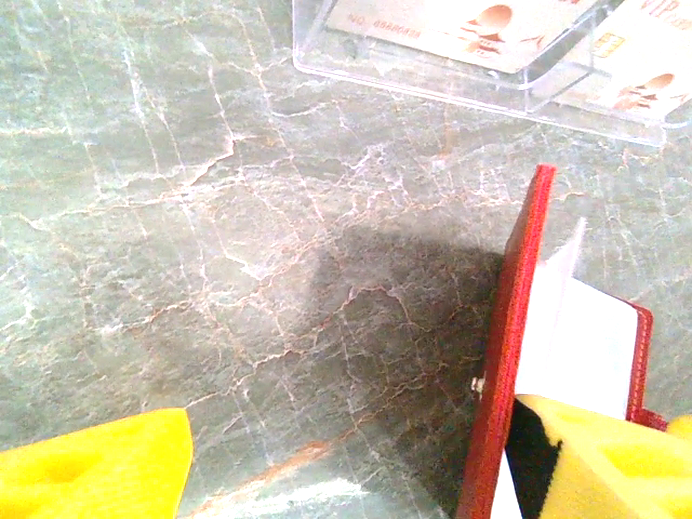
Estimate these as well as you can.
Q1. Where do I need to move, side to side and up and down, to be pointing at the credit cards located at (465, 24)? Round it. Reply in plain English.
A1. 4 cm right and 8 cm up to line up with the credit cards located at (465, 24).

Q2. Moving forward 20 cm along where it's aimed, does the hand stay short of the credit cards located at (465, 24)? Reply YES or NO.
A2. NO

